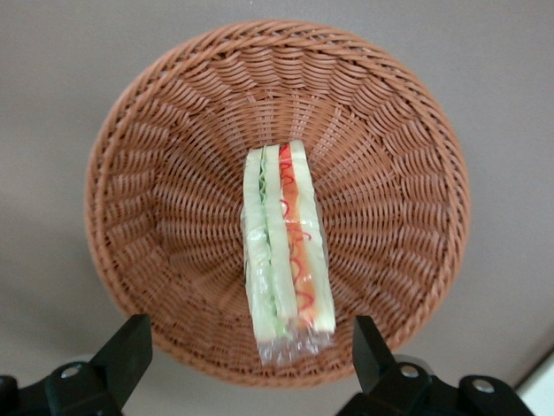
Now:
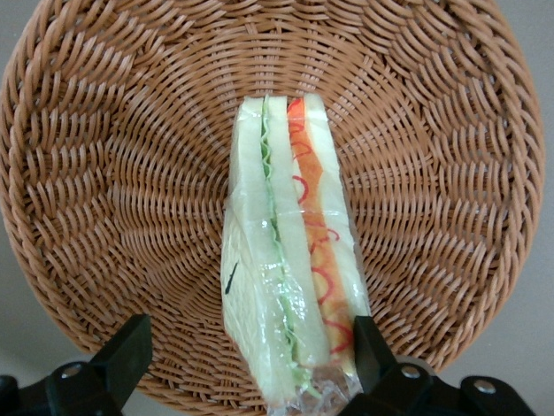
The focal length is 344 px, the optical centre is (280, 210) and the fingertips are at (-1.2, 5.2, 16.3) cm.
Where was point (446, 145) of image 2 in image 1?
[402, 164]
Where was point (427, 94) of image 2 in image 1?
[383, 130]
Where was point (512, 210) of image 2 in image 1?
[450, 207]
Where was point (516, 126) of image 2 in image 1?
[442, 151]
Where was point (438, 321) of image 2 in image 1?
[413, 292]
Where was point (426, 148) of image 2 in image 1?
[388, 167]
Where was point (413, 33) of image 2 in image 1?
[365, 93]
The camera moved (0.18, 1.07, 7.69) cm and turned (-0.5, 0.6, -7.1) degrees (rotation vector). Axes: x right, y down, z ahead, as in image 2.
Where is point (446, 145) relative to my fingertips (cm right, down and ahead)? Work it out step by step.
In image 1: (402, 164)
Lens distortion: small
With the camera's turn undone = (402, 164) rotated by (0.5, -0.6, 7.1) degrees = (403, 176)
Disparity in x = 403 − 446 = -43 px
Pixels from centre = 403 − 280 = 123 px
Depth = (focal length × move right − pixels from centre × move ahead) ÷ disparity = (344 × 0.18 − 123 × 7.69) ÷ (-43) = (61.92 − 945.87) ÷ (-43) = -883.95 ÷ (-43) = 20.6 cm
Right of the camera = (x − centre x) × depth ÷ focal length = (446 − 280) × 20.6 ÷ 344 = 9.9 cm
Down from the camera = (y − centre y) × depth ÷ focal length = (145 − 210) × 20.6 ÷ 344 = -3.9 cm
From the fingertips = (right, down, depth) − fingertips = (9.9, -3.9, 20.6) − (-1.2, 5.2, 16.3) = (11.1, -9.1, 4.3) cm
Between the fingers? no
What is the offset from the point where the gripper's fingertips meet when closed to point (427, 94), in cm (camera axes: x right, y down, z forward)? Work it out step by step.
In image 1: (383, 130)
Lens distortion: small
With the camera's turn undone = (383, 130) rotated by (0.5, -0.6, 7.1) degrees = (389, 140)
Disparity in y = 140 − 94 = 46 px
Pixels from centre = 140 − 210 = -70 px
Depth = (focal length × move down − pixels from centre × move ahead) ÷ disparity = (344 × 1.07 − (-70) × 7.69) ÷ 46 = (368.08 − (-538.3)) ÷ 46 = 906.38 ÷ 46 = 19.7 cm
Right of the camera = (x − centre x) × depth ÷ focal length = (427 − 280) × 19.7 ÷ 344 = 8.4 cm
Down from the camera = (y − centre y) × depth ÷ focal length = (94 − 210) × 19.7 ÷ 344 = -6.6 cm
From the fingertips = (right, down, depth) − fingertips = (8.4, -6.6, 19.7) − (-1.2, 5.2, 16.3) = (9.6, -11.8, 3.4) cm
Between the fingers? no
